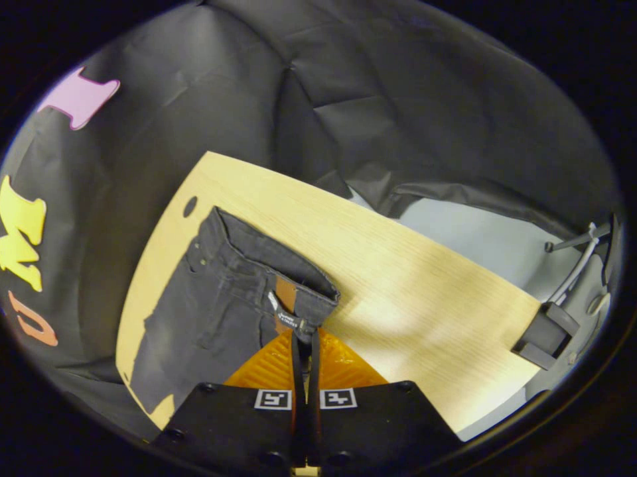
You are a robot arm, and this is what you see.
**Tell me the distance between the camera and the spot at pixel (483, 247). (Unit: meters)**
around 0.715 m

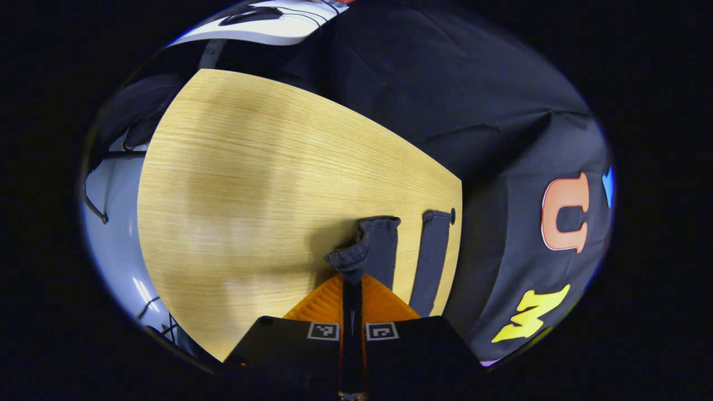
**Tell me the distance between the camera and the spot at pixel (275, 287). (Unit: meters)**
around 0.150 m

